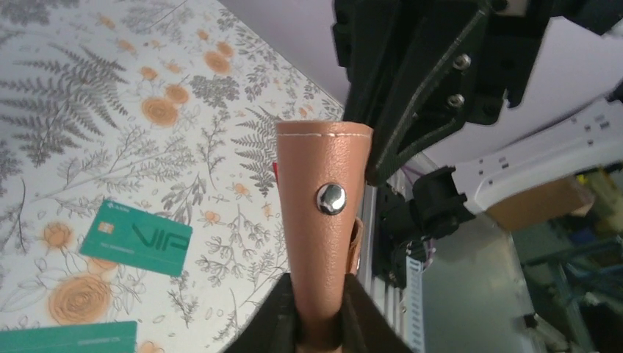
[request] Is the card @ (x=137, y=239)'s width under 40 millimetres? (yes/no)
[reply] no
